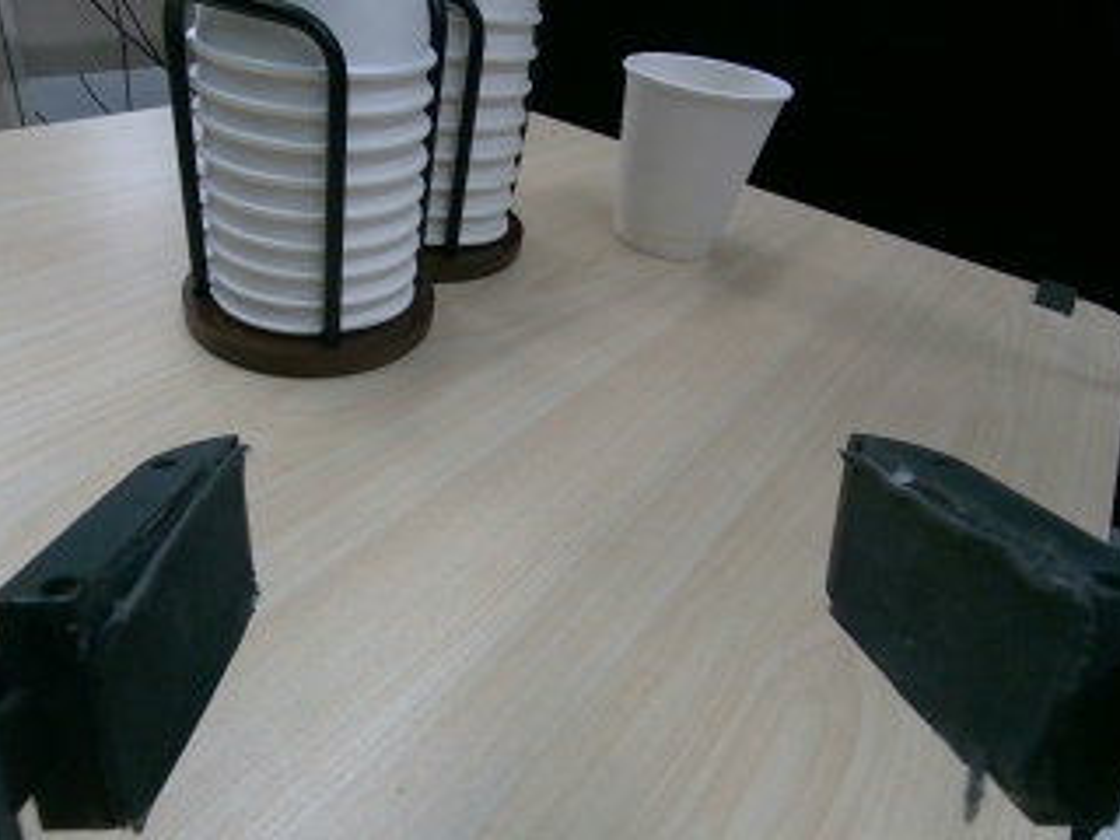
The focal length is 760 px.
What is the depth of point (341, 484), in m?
0.251
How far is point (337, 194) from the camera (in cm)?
25.8
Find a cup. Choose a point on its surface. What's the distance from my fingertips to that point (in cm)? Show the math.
Where the fingertips would meet: at (547, 471), depth ≈ 11.4 cm
Cup: at (701, 103), depth ≈ 36.9 cm
Forward = object depth − fingertip depth = 36.9 − 11.4 = 25.5 cm
Right of the fingertips ≈ 9.7 cm
Down from the fingertips ≈ -16.3 cm
Straight-line distance = √(forward² + right² + down²) = √(25.5² + 9.7² + (-16.3)²) = 31.8 cm
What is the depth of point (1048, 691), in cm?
6.6
